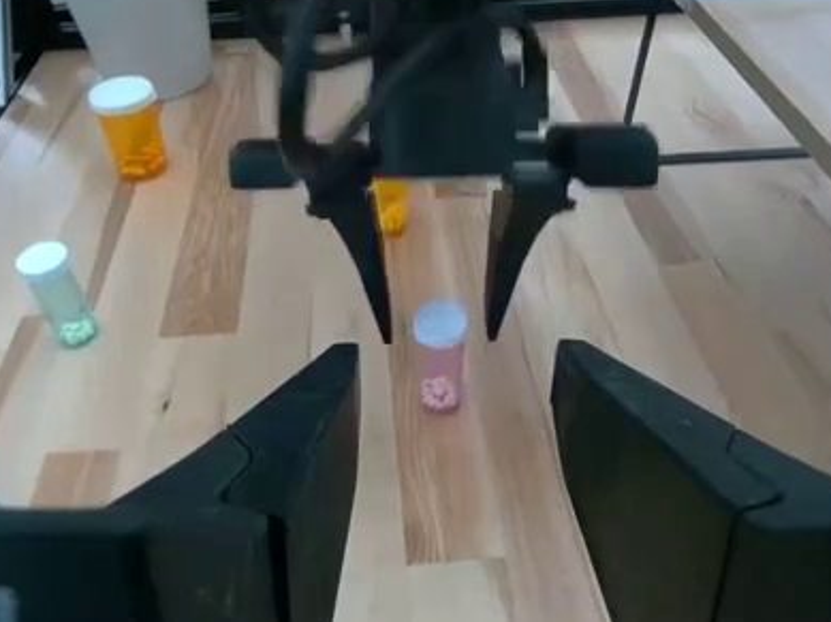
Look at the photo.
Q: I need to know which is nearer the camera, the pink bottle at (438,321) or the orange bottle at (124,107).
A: It's the pink bottle.
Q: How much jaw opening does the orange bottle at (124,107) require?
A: 41 millimetres
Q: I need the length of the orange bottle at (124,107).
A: Estimated 74 millimetres.
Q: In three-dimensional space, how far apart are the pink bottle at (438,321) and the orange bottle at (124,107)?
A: Around 294 millimetres.
